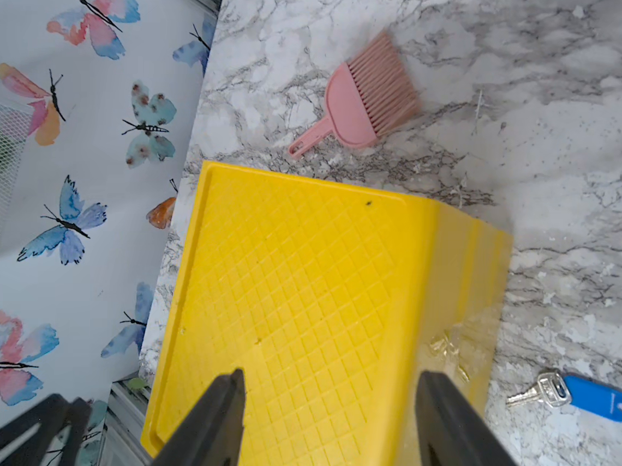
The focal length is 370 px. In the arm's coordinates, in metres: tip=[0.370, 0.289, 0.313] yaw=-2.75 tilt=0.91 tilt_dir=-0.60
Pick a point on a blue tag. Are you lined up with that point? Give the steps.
Blue tag: pixel (595, 397)
Going straight down, the gripper lands at: (511, 324)
Gap right in the image ≈ 0.056 m
Gap up in the image ≈ -0.050 m
Image right, in the arm's axes = (cos(yaw), sin(yaw)) = (cos(-2.75), sin(-2.75)) = (-0.924, -0.382)
Image up, in the arm's axes = (-sin(yaw), cos(yaw)) = (0.382, -0.924)
Move = gap right × image right + gap up × image up = 0.056 × (-0.924, -0.382) + (-0.050) × (0.382, -0.924) = (-0.071, 0.025) m
New position = tip + move = (0.370, 0.289) + (-0.071, 0.025) = (0.299, 0.314) m
Distance to move = √((-0.071)² + 0.025²) = 0.075 m
Lined up (within 0.02 m)? 0.075 ≥ 0.02, so no
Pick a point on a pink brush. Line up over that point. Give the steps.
Pink brush: pixel (369, 95)
Going straight down, the gripper lands at: (511, 324)
Gap right in the image ≈ -0.129 m
Gap up in the image ≈ 0.249 m
Image right, in the arm's axes = (cos(yaw), sin(yaw)) = (cos(-2.75), sin(-2.75)) = (-0.924, -0.382)
Image up, in the arm's axes = (-sin(yaw), cos(yaw)) = (0.382, -0.924)
Move = gap right × image right + gap up × image up = -0.129 × (-0.924, -0.382) + 0.249 × (0.382, -0.924) = (0.214, -0.181) m
New position = tip + move = (0.370, 0.289) + (0.214, -0.181) = (0.584, 0.108) m
Distance to move = √(0.214² + (-0.181)²) = 0.280 m
Lined up to begin with (within 0.02 m)? 0.280 ≥ 0.02, so no
